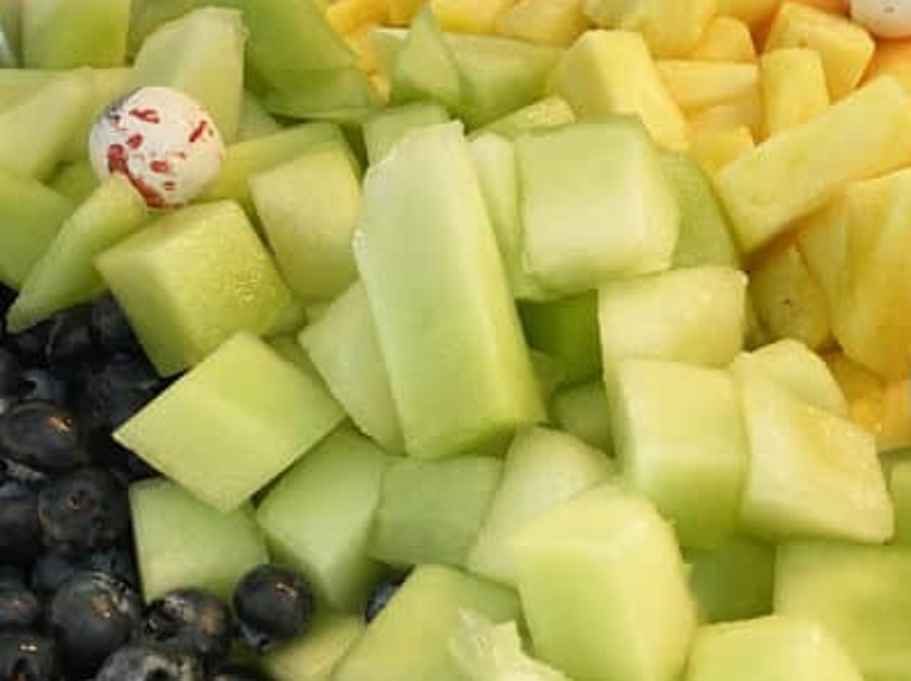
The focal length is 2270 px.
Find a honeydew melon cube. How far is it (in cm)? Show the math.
Location: (441, 299)
Edges: (409, 136), (473, 448)
Size in the image = √((473 − 409)² + (448 − 136)²) = 318 px
Physical size ≈ 5.1 cm
Distance = focal length × physical size / size in the image = 2270 × 5.1 / 318 = 36.4 cm
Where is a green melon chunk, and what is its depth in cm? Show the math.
Location: (232, 423)
Edges: (129, 450), (324, 393)
Size in the image = √((324 − 129)² + (450 − 393)²) = 203 px
Physical size ≈ 3.3 cm
Distance = focal length × physical size / size in the image = 2270 × 3.3 / 203 = 36.9 cm
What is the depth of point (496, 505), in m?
0.353
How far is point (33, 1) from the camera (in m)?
0.446
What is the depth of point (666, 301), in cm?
36.6
